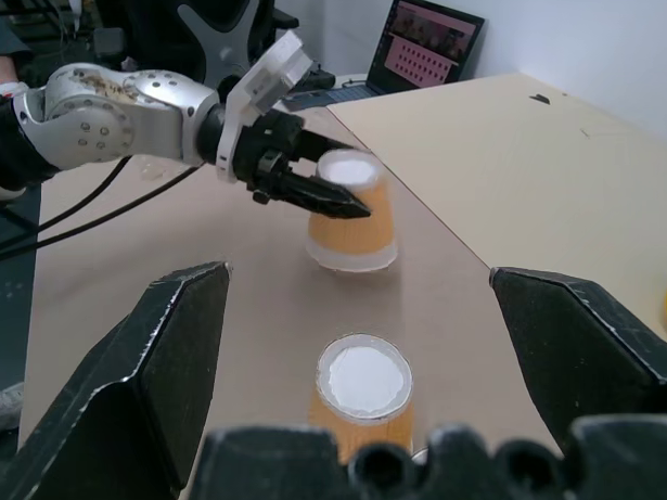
Would you say the spot at (216,310) or the spot at (154,124) is farther from the camera? The spot at (154,124).
I want the one farther from the camera, the spot at (189,150) or the spot at (382,143). The spot at (382,143).
How much greater is the camera distance to the spot at (434,257) than to the spot at (244,157)? Report lengths in cm. Roughly 11.0 cm.
distance camera the spot at (62,152)
Report lengths in cm. Roughly 30.1 cm.
